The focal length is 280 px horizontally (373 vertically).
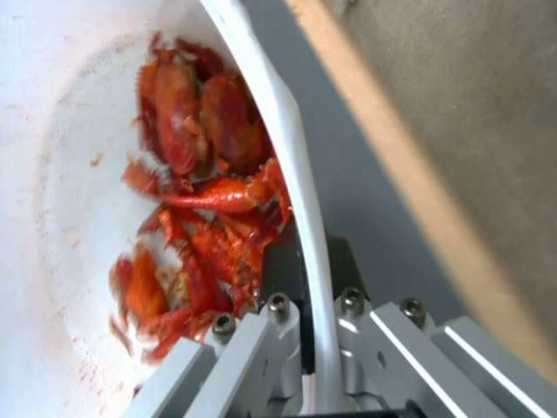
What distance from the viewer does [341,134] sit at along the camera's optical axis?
242 millimetres

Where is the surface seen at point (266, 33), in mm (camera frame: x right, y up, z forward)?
(-12, 145, 308)

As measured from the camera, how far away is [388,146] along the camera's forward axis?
215mm

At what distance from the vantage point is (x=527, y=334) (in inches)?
6.42

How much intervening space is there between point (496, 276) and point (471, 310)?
0.84 inches

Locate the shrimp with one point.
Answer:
(203, 191)

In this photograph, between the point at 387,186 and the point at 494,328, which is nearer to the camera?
the point at 494,328

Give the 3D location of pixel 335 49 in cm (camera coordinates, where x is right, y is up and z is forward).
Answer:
(5.0, 10.5, 24.7)

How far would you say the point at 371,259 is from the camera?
0.223 meters

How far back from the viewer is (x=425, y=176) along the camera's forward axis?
7.76 inches

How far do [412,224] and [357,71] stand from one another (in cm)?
10.2

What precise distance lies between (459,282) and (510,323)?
0.030 meters

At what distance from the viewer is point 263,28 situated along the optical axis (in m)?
0.309

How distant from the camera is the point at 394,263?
0.210m

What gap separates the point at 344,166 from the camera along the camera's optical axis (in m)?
0.240

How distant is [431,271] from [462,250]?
21mm

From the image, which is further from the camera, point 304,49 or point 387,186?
point 304,49
